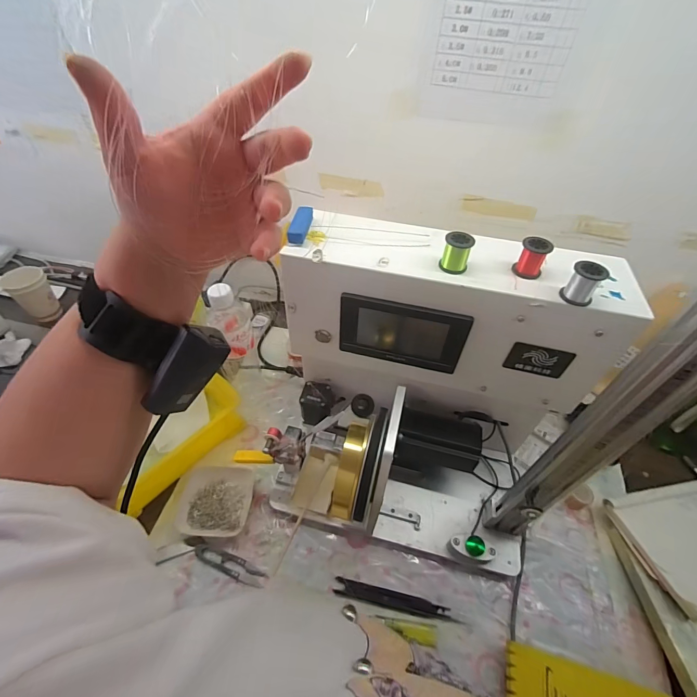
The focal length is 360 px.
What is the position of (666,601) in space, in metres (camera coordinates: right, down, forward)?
(0.383, 0.304, 0.432)

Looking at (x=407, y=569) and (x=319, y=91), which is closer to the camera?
(x=407, y=569)

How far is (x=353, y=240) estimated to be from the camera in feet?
1.249

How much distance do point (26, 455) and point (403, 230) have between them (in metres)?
0.386

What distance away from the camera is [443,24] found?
43.9 centimetres

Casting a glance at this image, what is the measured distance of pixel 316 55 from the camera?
1.646 ft

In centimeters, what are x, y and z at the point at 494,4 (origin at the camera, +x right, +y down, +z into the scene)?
(16.9, -40.0, 41.6)

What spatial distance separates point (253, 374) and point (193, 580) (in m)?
0.323

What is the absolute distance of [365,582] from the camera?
0.467m

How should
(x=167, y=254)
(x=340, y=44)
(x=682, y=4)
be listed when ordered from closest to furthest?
(x=167, y=254) → (x=682, y=4) → (x=340, y=44)

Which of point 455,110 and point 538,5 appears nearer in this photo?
point 538,5

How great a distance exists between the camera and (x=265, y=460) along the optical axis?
48.9 centimetres

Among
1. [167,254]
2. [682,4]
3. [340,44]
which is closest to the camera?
[167,254]

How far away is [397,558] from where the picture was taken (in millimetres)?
486

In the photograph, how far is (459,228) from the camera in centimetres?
60.5

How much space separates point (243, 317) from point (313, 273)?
429 mm

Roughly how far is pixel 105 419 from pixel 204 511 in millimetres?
308

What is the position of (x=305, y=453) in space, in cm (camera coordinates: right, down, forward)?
(-6.3, 15.3, 52.2)

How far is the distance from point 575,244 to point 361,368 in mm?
399

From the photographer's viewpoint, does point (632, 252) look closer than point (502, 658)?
No

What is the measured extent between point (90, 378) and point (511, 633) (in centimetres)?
53.1

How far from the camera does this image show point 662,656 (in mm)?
422

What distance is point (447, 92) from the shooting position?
486mm
